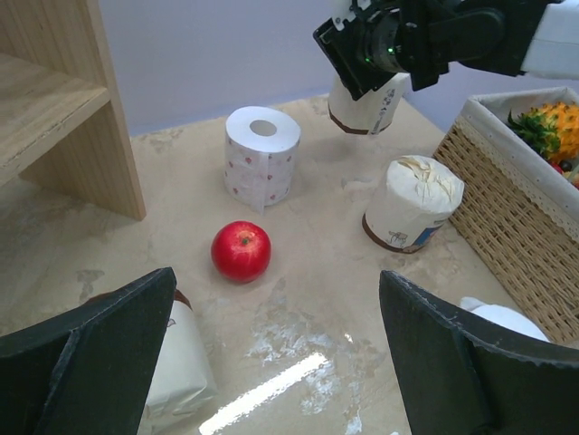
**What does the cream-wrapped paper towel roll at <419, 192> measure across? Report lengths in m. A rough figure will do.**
Approximately 0.10 m.

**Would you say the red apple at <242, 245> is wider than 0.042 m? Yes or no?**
Yes.

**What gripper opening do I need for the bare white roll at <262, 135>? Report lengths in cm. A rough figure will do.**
Approximately 10 cm.

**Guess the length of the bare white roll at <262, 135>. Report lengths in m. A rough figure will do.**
Approximately 0.15 m.

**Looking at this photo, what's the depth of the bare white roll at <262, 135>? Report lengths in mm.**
Approximately 524 mm.

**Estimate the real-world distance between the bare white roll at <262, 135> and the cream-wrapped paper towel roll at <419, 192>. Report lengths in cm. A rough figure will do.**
Approximately 24 cm.

